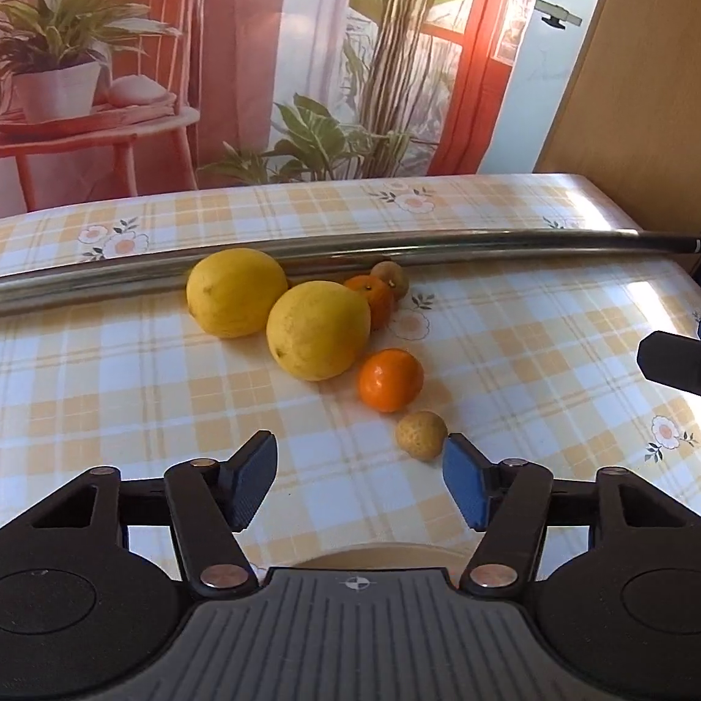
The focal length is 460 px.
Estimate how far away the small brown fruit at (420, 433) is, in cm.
25.4
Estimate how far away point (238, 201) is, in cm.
39.4
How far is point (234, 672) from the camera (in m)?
0.041
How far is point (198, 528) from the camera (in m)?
0.073
